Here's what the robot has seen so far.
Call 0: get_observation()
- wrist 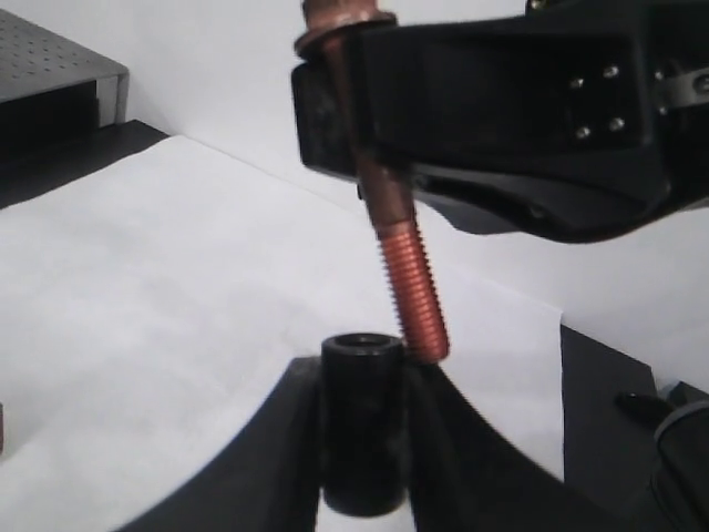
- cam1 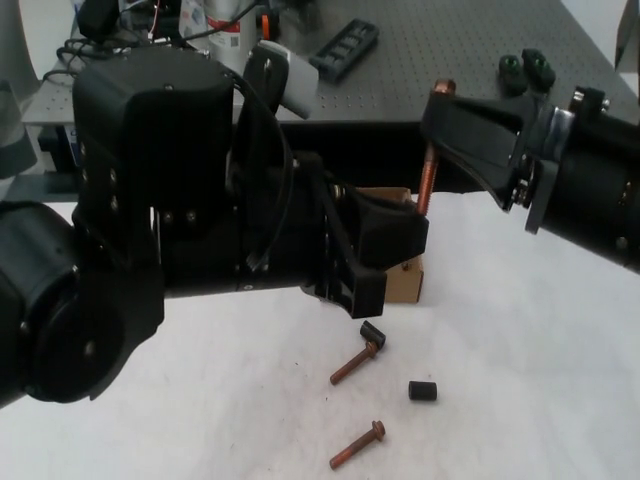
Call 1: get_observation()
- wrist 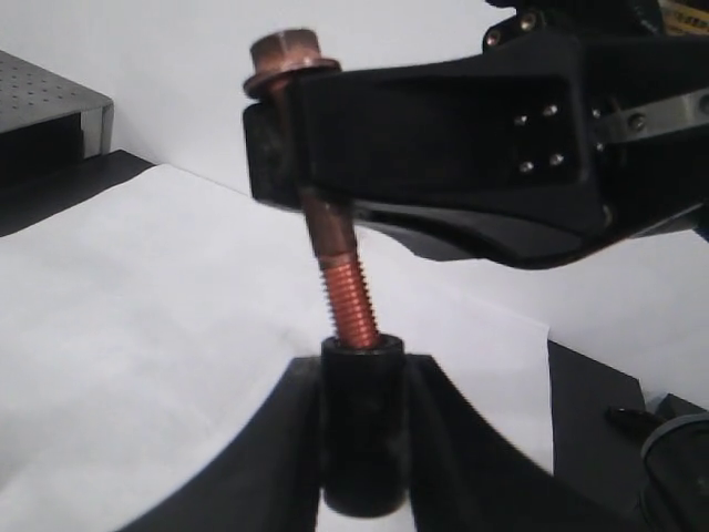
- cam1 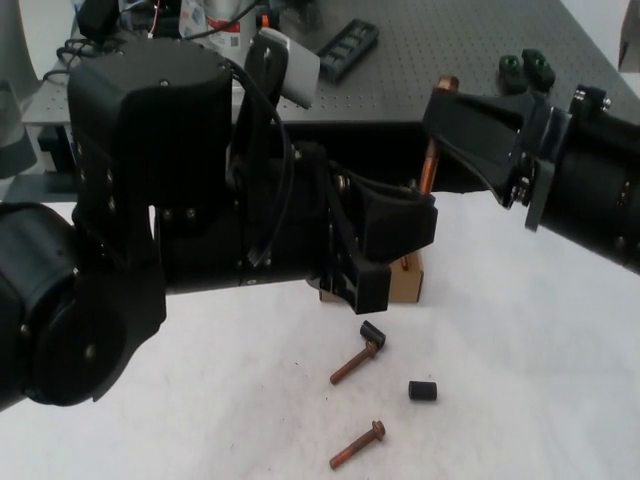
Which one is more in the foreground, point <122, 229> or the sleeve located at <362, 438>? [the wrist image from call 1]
It's the sleeve located at <362, 438>.
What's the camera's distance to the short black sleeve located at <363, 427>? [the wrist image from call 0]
0.10 metres, roughly.
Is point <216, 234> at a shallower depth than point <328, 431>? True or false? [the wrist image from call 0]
false
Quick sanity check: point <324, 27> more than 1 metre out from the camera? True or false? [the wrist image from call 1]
false
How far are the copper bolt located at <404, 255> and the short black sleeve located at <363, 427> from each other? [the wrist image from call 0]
Around 0.04 metres, point to point.
